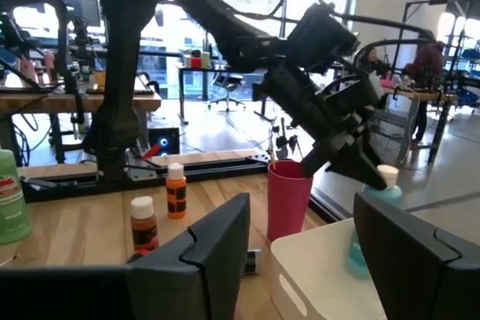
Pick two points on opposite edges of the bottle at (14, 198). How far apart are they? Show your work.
Real span ≈ 12.5 cm
Opposite edges: (14, 159), (14, 241)
Apparent span = 241 - 159 = 82 px
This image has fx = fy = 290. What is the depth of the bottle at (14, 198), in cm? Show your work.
Distance from the camera = focal length · real span / apparent span = 290 · 12.5 / 82 = 44.2 cm
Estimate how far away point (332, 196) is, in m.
2.511
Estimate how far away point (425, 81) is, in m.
3.219
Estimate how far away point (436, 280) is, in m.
0.062
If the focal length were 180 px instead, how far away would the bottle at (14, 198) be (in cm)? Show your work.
Distance from the camera = focal length · real span / apparent span = 180 · 12.5 / 82 = 27.4 cm
